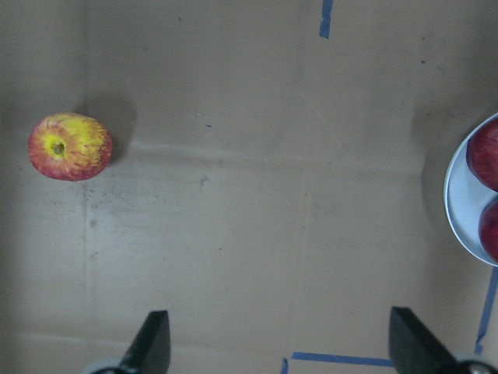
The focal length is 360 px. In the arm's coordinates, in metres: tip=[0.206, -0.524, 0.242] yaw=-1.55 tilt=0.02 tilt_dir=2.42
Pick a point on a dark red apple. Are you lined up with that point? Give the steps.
Dark red apple: at (483, 143)
Going straight down, the gripper lands at: (264, 213)
Error right in the picture ≈ 0.217 m
Error up in the picture ≈ 0.076 m
Picture right, in the arm's axes = (cos(yaw), sin(yaw)) = (cos(-1.55), sin(-1.55)) = (0.021, -1.000)
Picture up, in the arm's axes = (-sin(yaw), cos(yaw)) = (1.000, 0.021)
Move = error right × picture right + error up × picture up = 0.217 × (0.021, -1.000) + 0.076 × (1.000, 0.021) = (0.081, -0.215) m
New position = tip + move = (0.206, -0.524) + (0.081, -0.215) = (0.287, -0.739) m
Length of the move = √(0.081² + (-0.215)²) = 0.230 m
Lined up (within 0.02 m)? 0.230 ≥ 0.02, so no
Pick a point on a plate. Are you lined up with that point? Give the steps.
Plate: at (468, 196)
Going straight down, the gripper lands at: (264, 213)
Error right in the picture ≈ 0.231 m
Error up in the picture ≈ 0.016 m
Picture right, in the arm's axes = (cos(yaw), sin(yaw)) = (cos(-1.55), sin(-1.55)) = (0.021, -1.000)
Picture up, in the arm's axes = (-sin(yaw), cos(yaw)) = (1.000, 0.021)
Move = error right × picture right + error up × picture up = 0.231 × (0.021, -1.000) + 0.016 × (1.000, 0.021) = (0.021, -0.231) m
New position = tip + move = (0.206, -0.524) + (0.021, -0.231) = (0.227, -0.755) m
Length of the move = √(0.021² + (-0.231)²) = 0.232 m
Lined up (within 0.02 m)? 0.232 ≥ 0.02, so no
